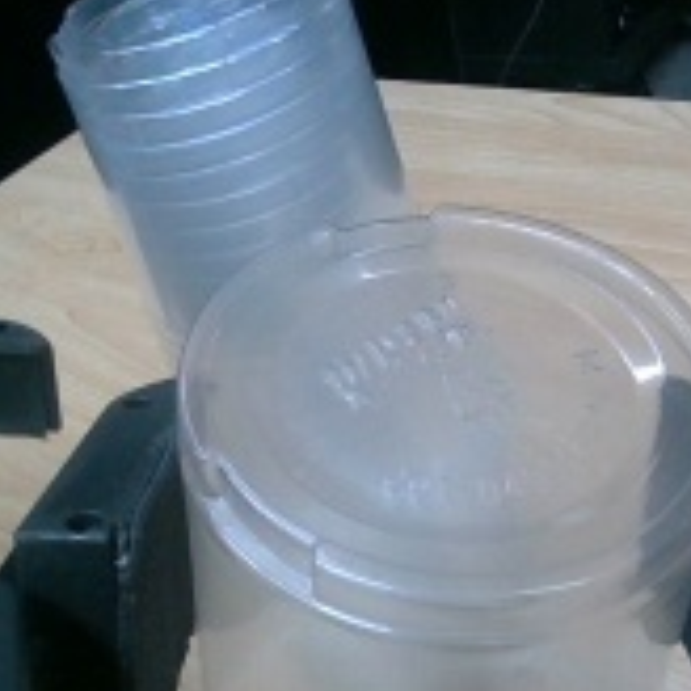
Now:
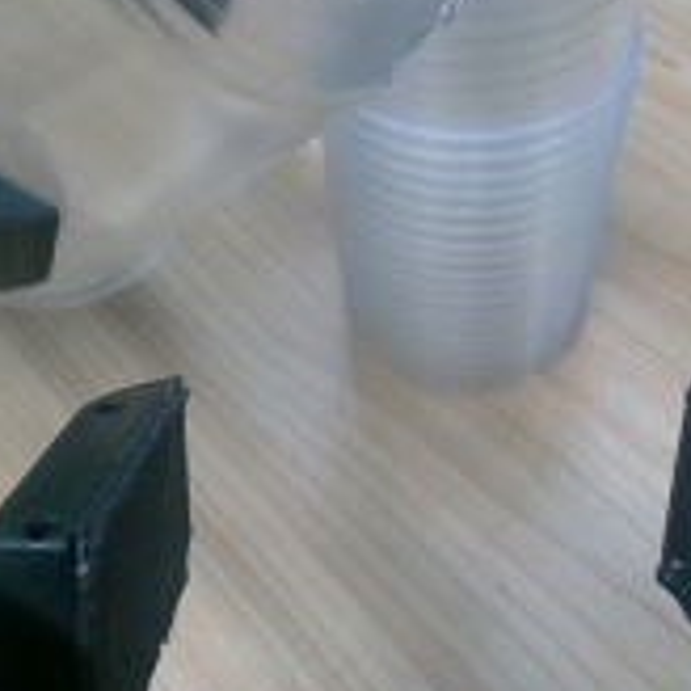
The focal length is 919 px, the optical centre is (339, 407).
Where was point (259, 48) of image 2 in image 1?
moved
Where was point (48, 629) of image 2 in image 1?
on the gripper
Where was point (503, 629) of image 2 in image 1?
out of view
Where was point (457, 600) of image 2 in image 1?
out of view
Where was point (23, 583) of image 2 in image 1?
on the gripper
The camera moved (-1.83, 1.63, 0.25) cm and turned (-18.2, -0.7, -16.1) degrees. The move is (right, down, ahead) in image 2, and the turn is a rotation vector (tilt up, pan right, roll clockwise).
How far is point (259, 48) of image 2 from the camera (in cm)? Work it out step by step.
In image 1: it moved, so can't triangulate
Depth by eye ≈ 10.9 cm
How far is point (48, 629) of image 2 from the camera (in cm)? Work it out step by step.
In image 1: it moves with the camera, so can't triangulate
Depth by eye ≈ 6.7 cm
